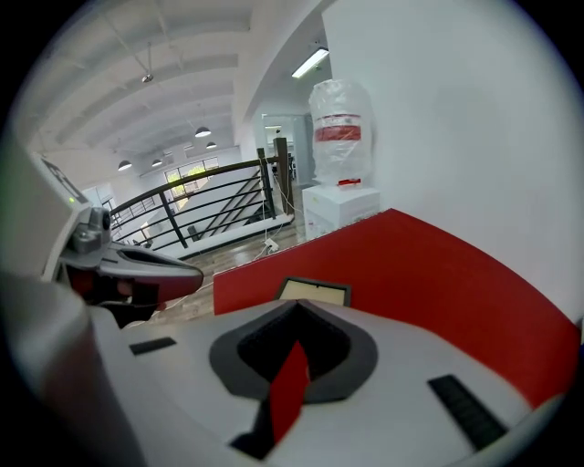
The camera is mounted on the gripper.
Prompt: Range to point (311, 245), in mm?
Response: 427

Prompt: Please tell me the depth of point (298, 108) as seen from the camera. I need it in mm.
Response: 3525

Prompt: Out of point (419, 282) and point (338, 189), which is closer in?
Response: point (419, 282)

